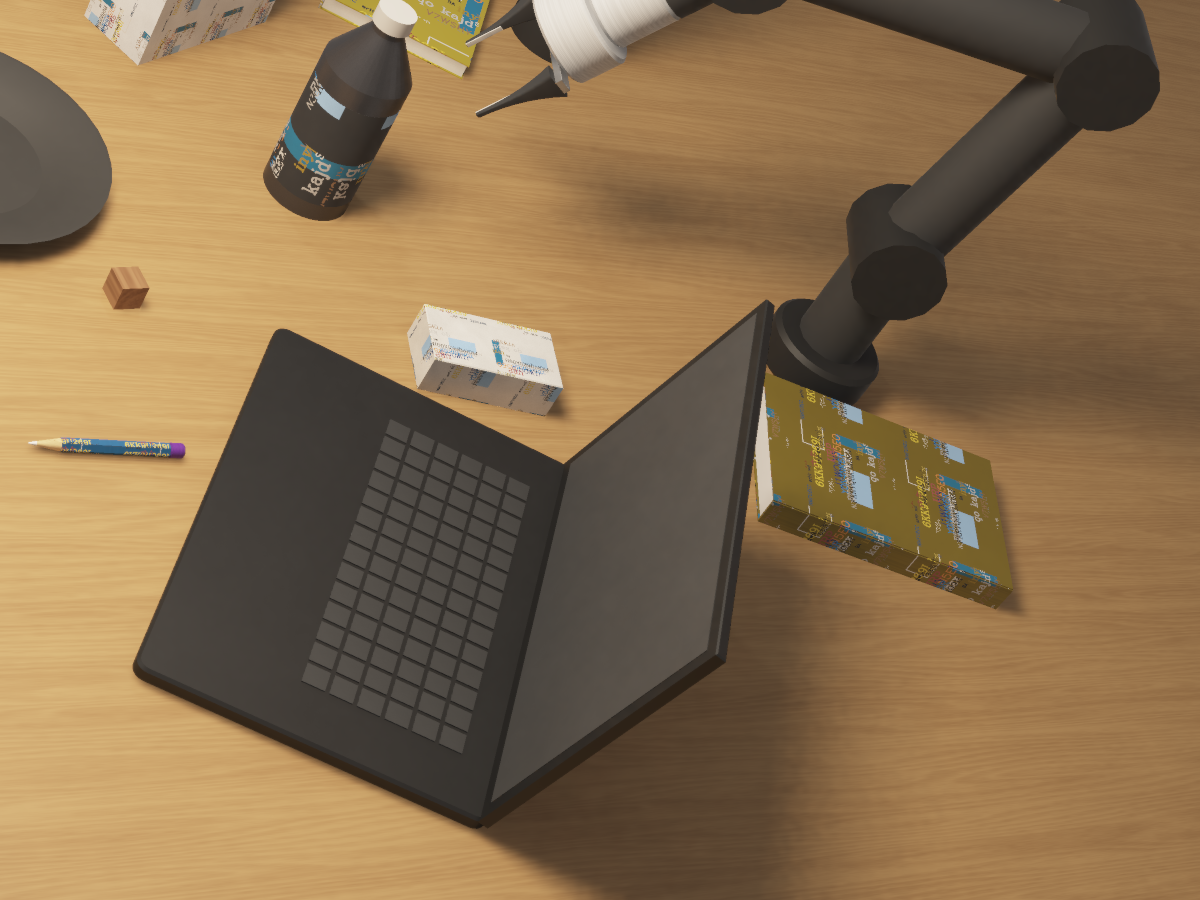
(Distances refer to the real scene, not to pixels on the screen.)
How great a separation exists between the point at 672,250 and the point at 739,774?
0.555 m

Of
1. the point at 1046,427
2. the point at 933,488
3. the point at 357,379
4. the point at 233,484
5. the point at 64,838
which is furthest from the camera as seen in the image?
the point at 1046,427

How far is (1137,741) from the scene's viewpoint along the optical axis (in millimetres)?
1790

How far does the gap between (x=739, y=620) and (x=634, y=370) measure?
248 millimetres

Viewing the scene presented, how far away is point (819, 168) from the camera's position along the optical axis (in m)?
2.159

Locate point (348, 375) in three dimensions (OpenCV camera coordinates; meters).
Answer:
(-0.179, -0.053, 1.624)

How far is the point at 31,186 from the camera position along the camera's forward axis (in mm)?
1614

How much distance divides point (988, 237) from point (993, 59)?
0.541m

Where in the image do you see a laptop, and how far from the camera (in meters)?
(458, 574), 1.538 meters

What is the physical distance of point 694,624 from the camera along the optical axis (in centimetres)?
133.1

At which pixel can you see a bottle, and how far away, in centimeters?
[343,116], 167.9 centimeters

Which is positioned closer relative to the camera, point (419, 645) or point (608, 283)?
point (419, 645)

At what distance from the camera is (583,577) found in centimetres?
150.8

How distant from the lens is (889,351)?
78.79 inches

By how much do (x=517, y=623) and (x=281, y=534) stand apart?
0.171 m

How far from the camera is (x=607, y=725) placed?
1.342 meters

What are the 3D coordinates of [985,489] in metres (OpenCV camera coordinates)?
(0.317, 0.033, 1.881)

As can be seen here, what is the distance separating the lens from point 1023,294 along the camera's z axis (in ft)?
7.150

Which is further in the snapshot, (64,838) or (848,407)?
(848,407)
